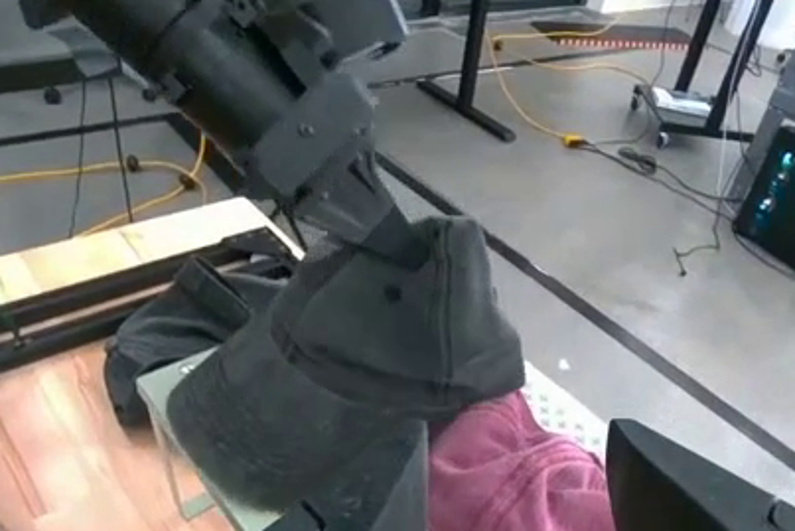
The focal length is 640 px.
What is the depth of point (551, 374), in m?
1.959
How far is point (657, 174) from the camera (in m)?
3.189
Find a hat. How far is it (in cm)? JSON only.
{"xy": [381, 344], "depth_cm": 34.7}
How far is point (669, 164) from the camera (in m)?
3.273
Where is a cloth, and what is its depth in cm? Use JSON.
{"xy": [188, 320], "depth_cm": 62.5}
